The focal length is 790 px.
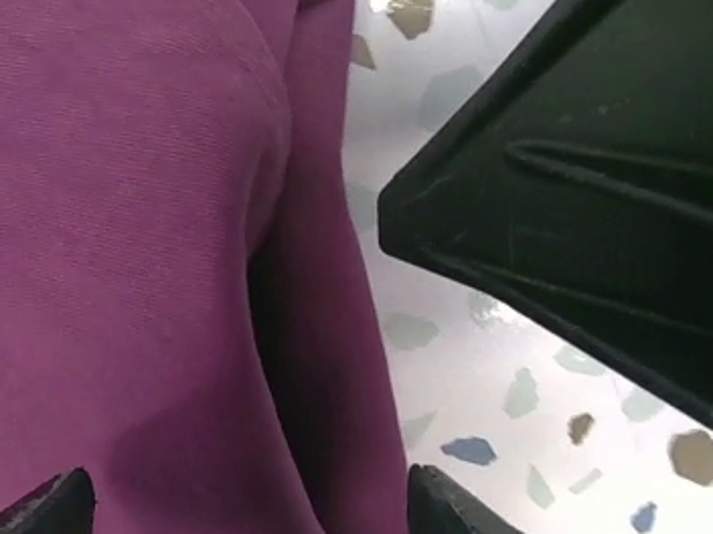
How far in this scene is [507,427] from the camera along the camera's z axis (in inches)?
9.29

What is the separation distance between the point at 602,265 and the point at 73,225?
0.093 metres

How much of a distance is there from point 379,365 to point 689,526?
11.8 cm

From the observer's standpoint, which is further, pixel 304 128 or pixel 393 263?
pixel 393 263

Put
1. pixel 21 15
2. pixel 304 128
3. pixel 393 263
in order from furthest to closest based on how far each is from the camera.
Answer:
1. pixel 393 263
2. pixel 304 128
3. pixel 21 15

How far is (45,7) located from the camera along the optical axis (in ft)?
0.468

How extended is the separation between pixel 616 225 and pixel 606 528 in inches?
6.27

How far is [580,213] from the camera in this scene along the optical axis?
0.387 feet

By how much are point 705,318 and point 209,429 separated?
0.091 m

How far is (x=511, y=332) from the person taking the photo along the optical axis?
0.749 ft

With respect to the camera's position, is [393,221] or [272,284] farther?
[272,284]

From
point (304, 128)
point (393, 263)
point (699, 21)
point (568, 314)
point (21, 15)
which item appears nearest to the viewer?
point (699, 21)

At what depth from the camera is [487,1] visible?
207 mm

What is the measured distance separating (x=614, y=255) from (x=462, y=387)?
124mm

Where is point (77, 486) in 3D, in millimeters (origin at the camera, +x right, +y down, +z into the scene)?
(-49, 38, 132)

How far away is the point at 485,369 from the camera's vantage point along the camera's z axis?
0.760ft

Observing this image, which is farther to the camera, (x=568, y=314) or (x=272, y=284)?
(x=272, y=284)

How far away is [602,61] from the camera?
10.9cm

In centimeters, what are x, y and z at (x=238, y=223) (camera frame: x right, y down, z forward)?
(-2.2, -0.8, 14.5)

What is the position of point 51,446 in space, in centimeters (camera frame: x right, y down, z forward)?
(-6.5, 3.8, 16.2)

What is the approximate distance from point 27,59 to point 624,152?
0.103m

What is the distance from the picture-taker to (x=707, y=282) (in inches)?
4.17

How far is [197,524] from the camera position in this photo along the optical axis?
156 mm
